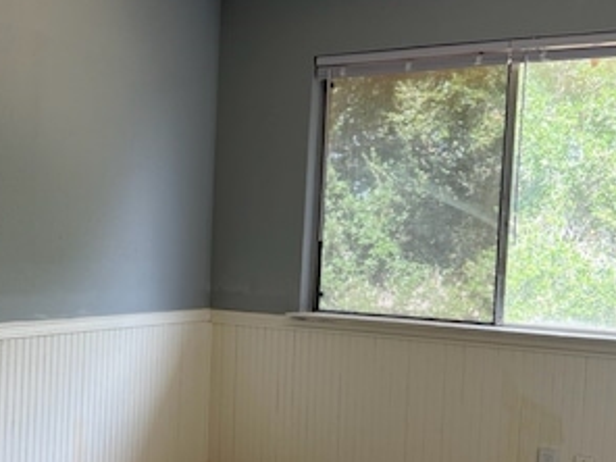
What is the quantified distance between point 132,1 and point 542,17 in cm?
170

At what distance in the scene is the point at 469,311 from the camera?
419cm

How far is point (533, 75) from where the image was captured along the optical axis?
409cm

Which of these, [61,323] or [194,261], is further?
[194,261]

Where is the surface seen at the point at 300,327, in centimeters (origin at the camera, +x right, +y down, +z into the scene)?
(-4, 45, 449)

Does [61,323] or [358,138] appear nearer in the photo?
[61,323]

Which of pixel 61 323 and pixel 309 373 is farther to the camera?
pixel 309 373

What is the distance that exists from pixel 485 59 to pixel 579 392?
1421 millimetres

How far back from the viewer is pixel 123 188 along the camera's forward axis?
4.13 metres

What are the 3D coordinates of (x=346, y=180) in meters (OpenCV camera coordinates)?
(0.17, -0.23, 4.53)

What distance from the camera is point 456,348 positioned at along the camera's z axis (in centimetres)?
414

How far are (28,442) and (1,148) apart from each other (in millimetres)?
1141

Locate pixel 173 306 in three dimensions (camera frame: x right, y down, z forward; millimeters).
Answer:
(-633, 358, 4474)

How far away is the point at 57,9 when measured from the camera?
3.76 meters

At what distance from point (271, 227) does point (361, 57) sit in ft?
2.89

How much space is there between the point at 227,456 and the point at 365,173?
5.01 ft

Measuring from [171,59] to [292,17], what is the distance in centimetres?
61

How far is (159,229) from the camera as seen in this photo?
4356 mm

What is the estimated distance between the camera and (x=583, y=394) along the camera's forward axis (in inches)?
153

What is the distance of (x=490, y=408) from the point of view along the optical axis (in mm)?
4063

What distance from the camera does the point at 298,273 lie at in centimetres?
453
